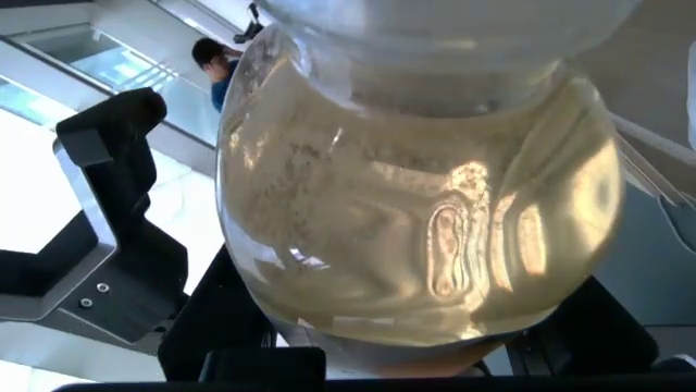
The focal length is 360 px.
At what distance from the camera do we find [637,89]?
586mm

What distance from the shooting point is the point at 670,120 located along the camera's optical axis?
0.515 m

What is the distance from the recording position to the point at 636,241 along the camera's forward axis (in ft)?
3.761

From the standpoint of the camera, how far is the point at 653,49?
598mm

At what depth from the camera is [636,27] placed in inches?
25.47

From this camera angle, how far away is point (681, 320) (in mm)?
958

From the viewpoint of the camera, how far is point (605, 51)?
26.78 inches

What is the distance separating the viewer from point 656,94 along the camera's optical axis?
55.6cm

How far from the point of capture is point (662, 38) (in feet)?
1.948

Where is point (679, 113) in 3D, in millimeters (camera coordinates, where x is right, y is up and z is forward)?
(483, 117, 509)

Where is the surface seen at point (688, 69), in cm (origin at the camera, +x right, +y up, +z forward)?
(51.6, 18.8, 52.9)
